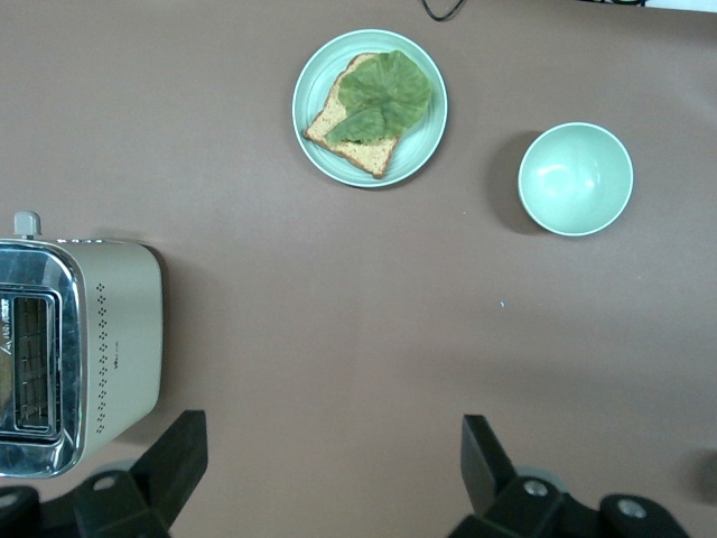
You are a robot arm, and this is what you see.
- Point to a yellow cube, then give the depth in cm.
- I can't tell, because I don't see any yellow cube.
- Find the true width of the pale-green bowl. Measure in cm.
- About 13.5 cm.
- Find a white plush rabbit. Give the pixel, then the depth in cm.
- I can't find the white plush rabbit in this picture.
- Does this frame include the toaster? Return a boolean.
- True
